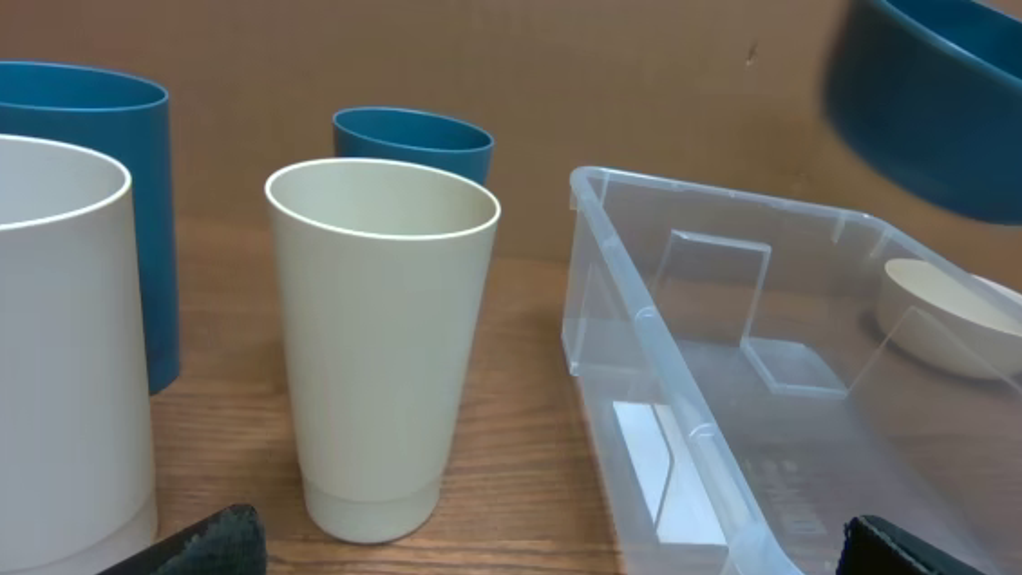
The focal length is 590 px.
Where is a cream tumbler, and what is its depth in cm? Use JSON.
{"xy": [404, 199], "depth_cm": 26.8}
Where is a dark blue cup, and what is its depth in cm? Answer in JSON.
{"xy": [950, 82], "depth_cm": 23.6}
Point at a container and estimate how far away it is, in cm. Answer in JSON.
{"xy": [778, 427], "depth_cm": 43.5}
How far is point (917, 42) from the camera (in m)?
0.240
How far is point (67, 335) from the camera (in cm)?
18.0
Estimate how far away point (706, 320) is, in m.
0.519
